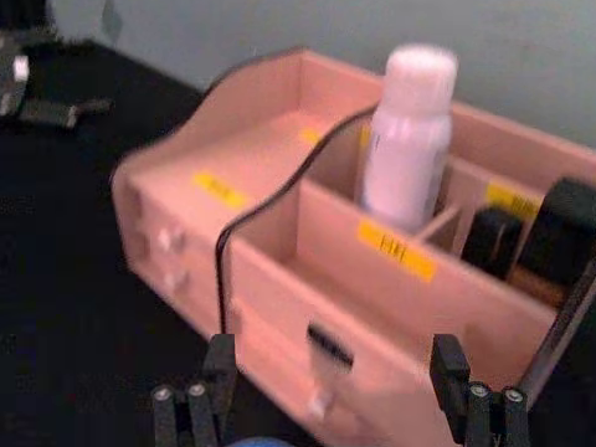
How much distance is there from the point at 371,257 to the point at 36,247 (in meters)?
0.28

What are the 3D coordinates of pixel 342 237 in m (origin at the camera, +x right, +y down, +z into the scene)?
(0.027, 0.008, 0.295)

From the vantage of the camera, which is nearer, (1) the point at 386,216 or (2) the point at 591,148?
(1) the point at 386,216

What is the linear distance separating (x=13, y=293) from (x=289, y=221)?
216 mm

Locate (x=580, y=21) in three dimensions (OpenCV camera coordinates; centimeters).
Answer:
(20.3, -14.5, 33.6)

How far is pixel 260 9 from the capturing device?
0.55m

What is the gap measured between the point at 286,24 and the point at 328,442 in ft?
1.40

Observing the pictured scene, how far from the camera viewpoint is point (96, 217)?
0.44m

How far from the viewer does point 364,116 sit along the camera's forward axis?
32.4 cm

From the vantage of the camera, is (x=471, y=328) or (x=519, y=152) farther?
(x=519, y=152)

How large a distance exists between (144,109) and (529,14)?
18.06 inches

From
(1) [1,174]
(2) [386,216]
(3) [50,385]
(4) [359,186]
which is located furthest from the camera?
(1) [1,174]

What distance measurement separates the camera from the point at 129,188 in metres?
0.34

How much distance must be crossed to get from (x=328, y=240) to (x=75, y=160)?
0.34m

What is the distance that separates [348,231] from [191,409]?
171 millimetres

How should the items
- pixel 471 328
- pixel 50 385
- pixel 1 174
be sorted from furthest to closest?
pixel 1 174
pixel 50 385
pixel 471 328

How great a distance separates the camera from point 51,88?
662mm

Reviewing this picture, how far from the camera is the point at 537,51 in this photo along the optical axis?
1.197 feet

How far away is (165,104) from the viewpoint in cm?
63.7

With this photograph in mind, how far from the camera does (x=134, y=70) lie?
73.2cm

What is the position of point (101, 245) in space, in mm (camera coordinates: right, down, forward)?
(-163, 18, 411)

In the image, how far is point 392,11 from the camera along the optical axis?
1.424ft

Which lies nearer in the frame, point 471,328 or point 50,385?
point 471,328
